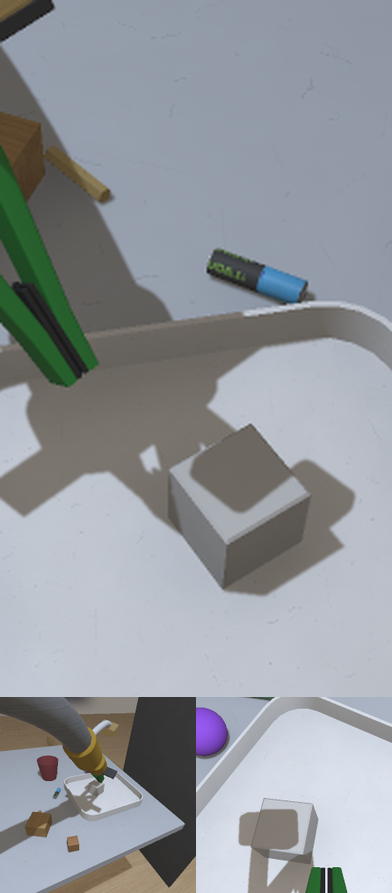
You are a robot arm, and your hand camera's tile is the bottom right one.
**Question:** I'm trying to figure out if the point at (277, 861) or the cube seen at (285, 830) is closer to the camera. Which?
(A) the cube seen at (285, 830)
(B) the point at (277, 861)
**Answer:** A

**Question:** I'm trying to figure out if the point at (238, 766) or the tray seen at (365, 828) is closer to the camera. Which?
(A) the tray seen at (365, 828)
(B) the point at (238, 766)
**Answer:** A

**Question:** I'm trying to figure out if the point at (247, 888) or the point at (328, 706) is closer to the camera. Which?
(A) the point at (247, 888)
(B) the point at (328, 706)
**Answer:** A

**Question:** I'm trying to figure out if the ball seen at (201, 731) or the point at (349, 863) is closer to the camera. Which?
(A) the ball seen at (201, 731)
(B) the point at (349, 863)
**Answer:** B

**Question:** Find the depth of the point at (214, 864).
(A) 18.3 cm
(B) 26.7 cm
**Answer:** B

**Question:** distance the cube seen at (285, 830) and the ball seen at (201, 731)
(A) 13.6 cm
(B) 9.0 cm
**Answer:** A

